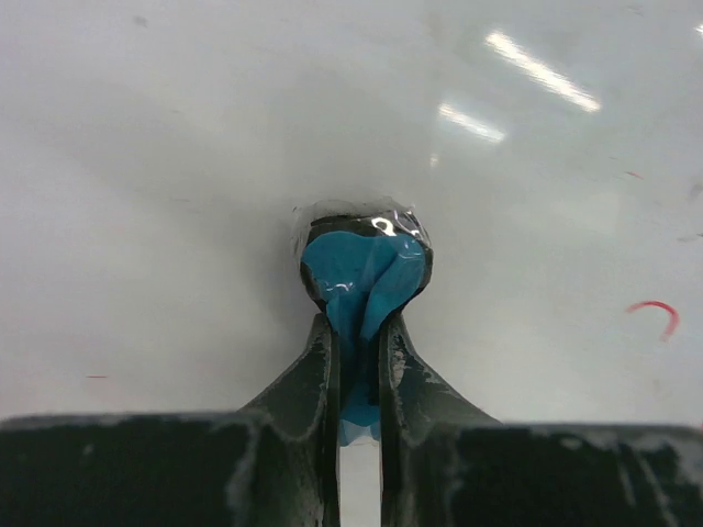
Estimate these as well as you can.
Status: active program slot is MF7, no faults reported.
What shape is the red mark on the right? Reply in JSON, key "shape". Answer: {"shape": "curved hook"}
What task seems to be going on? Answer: The gripper seems to be picking up or placing a small wrapped item on a white surface.
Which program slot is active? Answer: Slot MF7
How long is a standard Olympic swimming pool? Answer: A standard Olympic swimming pool is 50 metres long.
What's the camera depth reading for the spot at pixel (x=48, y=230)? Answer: 144 mm.
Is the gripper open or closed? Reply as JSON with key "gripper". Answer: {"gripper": "closed"}
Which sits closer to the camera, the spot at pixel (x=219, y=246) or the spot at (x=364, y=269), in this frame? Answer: It looks like the spot at (x=364, y=269) is nearer.
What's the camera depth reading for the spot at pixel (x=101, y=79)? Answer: It's about 126 mm away.
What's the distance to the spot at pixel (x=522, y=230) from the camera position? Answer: Close to 152 mm.
